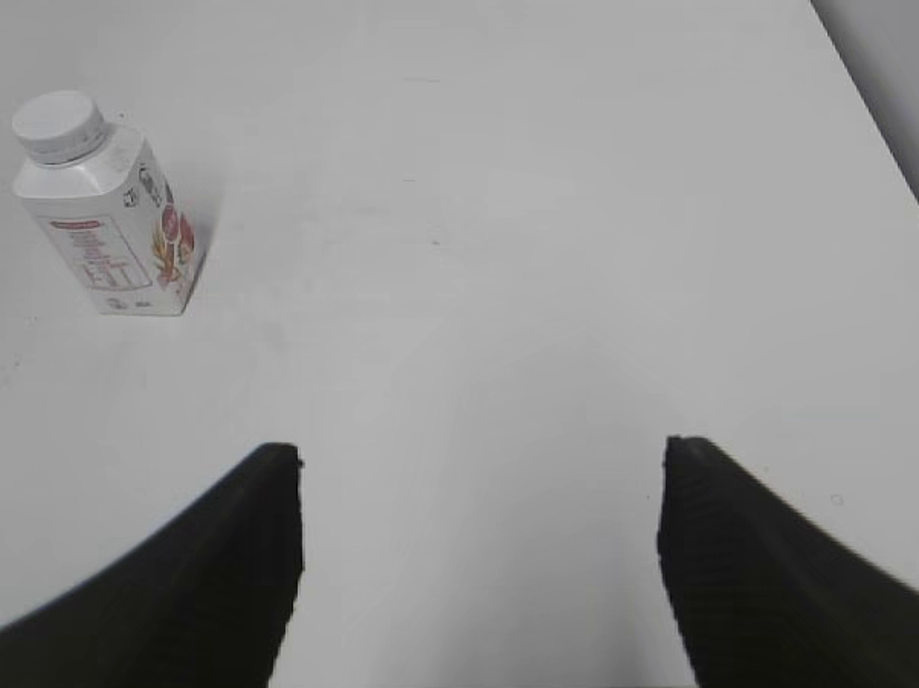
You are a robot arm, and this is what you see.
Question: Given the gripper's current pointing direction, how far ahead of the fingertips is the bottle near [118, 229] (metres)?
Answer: 0.284 m

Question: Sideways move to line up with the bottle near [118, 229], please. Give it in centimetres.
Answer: left by 18.4 cm

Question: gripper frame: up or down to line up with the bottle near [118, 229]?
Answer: down

